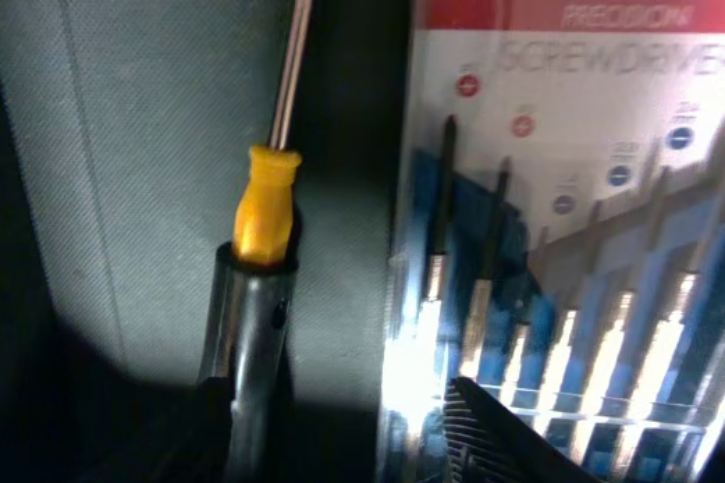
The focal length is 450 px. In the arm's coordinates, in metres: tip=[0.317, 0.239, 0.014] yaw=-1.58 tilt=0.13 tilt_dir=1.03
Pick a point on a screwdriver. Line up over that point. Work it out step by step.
Screwdriver: pixel (252, 284)
Where the gripper would land: (346, 353)
Gap right in the picture ≈ -0.019 m
Gap up in the picture ≈ 0.025 m
Picture right, in the arm's axes = (cos(yaw), sin(yaw)) = (cos(-1.58), sin(-1.58)) = (-0.009, -1.000)
Picture up, in the arm's axes = (-sin(yaw), cos(yaw)) = (1.000, -0.009)
Move = gap right * picture right + gap up * picture up = -0.019 * (-0.009, -1.000) + 0.025 * (1.000, -0.009) = (0.025, 0.019) m
New position = tip + move = (0.317, 0.239) + (0.025, 0.019) = (0.342, 0.258) m
Length of the move = sqrt(0.025^2 + 0.019^2) = 0.031 m
Lined up to begin with (within 0.02 m)? 0.031 >= 0.02, so no
